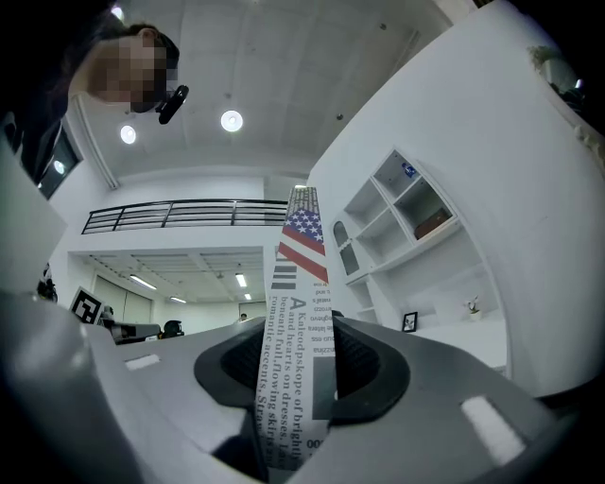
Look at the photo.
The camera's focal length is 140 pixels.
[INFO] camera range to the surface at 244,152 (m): 3.94
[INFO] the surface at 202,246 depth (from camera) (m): 2.46
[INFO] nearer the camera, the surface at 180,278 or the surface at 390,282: surface at 390,282
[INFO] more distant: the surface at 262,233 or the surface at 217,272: surface at 217,272
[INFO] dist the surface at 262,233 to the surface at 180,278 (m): 3.48
